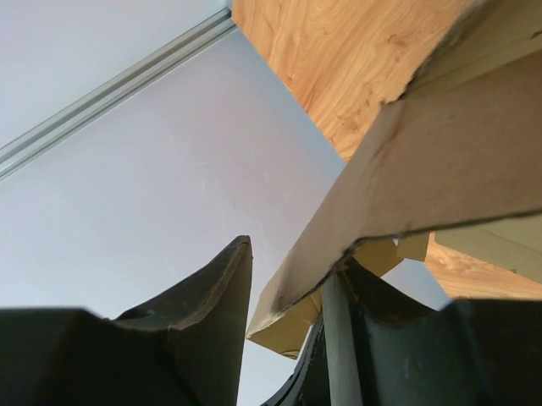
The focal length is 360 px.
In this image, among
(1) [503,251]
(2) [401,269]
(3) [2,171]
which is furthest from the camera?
(2) [401,269]

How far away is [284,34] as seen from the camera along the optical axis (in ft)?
1.69

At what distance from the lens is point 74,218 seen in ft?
2.04

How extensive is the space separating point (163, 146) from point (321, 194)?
0.980 feet

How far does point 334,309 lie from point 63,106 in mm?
641

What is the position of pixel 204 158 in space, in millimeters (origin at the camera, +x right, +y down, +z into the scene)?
(-118, -80, 658)

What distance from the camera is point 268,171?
0.67 metres

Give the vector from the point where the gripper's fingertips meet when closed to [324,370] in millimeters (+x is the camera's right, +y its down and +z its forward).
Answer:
(39, 104, 111)

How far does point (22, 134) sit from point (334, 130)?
0.51 metres

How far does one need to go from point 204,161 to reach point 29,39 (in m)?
0.30

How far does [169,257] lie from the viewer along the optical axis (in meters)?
0.64

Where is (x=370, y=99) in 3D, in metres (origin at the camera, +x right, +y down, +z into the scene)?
(0.125, -0.130, 0.447)

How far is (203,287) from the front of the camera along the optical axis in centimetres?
9.2

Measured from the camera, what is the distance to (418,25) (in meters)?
0.31

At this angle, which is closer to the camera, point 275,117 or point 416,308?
point 416,308

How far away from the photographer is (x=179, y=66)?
2.176 ft

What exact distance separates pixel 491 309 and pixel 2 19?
0.51 metres

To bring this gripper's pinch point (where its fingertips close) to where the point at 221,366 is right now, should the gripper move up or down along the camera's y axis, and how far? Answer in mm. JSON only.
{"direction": "down", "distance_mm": 23}

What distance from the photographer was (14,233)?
607 millimetres

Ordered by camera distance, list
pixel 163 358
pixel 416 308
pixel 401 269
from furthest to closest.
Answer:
pixel 401 269, pixel 416 308, pixel 163 358

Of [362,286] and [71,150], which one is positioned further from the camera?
[71,150]

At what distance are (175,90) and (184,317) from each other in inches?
25.58

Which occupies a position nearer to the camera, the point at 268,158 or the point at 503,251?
the point at 503,251

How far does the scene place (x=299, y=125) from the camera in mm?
684

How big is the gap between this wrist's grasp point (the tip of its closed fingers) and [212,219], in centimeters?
51.4

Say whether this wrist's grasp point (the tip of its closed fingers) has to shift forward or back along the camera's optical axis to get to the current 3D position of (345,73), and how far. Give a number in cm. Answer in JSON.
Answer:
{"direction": "forward", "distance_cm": 30.2}

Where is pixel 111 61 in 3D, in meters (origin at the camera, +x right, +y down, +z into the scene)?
(-0.250, -0.223, 0.577)
